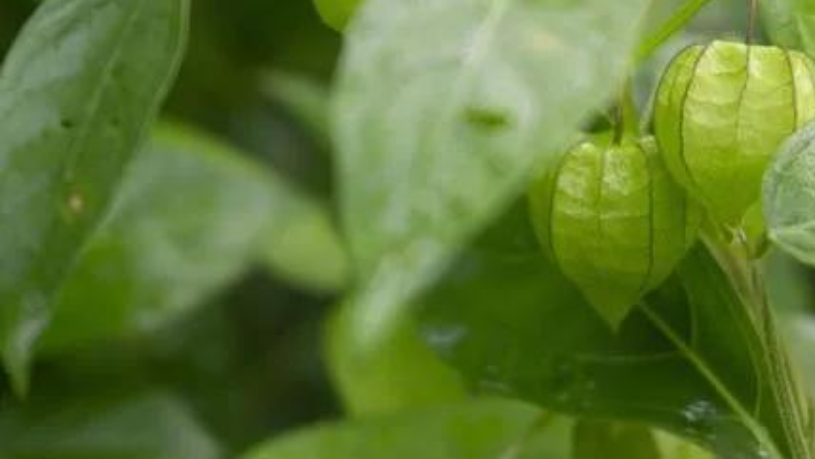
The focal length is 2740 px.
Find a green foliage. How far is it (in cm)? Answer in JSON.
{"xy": [463, 101], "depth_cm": 33.6}
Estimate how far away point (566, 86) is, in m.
0.335
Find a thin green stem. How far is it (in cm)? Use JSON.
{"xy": [625, 111], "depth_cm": 40.9}
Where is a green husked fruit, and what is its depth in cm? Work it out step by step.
Position in the image: (614, 221)
Opposite edges: (593, 138), (633, 305)
Size in the image = sqrt((633 - 593)^2 + (305 - 138)^2) = 172 px
Physical size: about 2.4 cm
Distance from the camera = focal length * physical size / size in the image = 2740 * 2.4 / 172 = 38.2 cm
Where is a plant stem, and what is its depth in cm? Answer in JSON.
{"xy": [751, 2], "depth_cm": 41.0}
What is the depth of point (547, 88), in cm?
33.5
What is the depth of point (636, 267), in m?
0.388
